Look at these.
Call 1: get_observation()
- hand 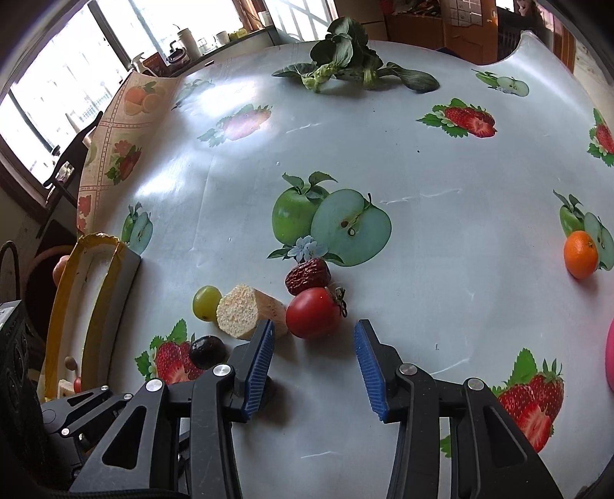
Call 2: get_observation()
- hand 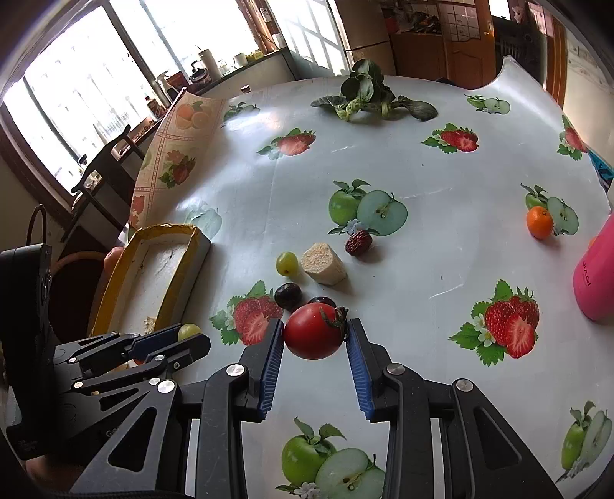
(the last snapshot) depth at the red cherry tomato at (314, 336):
0.110m
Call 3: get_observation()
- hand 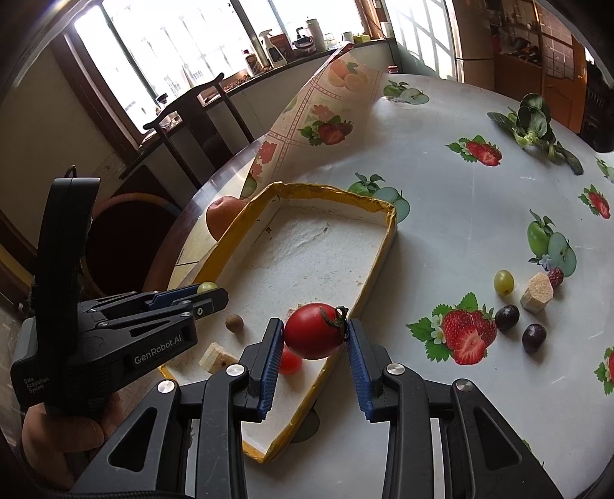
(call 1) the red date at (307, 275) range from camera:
0.145m
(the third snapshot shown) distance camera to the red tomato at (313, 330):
0.111m
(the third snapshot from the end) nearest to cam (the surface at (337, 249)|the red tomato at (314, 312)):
the red tomato at (314, 312)
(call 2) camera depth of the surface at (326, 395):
0.179m
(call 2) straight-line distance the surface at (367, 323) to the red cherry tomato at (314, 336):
0.106m
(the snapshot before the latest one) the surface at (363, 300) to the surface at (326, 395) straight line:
0.093m
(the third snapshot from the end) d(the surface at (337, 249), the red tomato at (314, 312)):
0.054m
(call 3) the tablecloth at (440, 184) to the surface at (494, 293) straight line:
0.156m
